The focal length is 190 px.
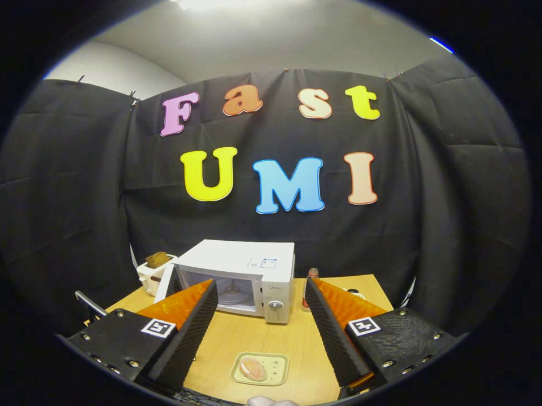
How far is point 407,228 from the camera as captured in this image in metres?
0.748

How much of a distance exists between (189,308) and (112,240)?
113.9cm

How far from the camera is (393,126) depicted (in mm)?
739

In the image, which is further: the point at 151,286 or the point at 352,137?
the point at 352,137

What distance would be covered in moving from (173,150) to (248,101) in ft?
1.759

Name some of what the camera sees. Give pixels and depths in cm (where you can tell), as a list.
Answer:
- open oven (243, 276): 48.8 cm
- food (252, 368)

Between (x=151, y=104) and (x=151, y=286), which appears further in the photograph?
(x=151, y=104)

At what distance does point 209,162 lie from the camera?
897mm

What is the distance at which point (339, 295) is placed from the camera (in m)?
0.110

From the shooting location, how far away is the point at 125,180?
33.18 inches

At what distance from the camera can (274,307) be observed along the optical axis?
1.489 ft

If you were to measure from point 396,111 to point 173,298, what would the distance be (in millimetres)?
1206

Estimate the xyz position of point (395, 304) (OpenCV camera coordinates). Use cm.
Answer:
(80.8, 71.5, 76.4)

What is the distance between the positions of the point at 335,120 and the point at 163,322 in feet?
3.323

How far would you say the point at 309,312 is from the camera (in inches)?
21.40

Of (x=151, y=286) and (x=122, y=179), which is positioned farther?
(x=122, y=179)

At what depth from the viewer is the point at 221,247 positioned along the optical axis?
2.235ft

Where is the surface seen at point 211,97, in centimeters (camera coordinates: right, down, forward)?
(-34.5, -72.8, 87.0)
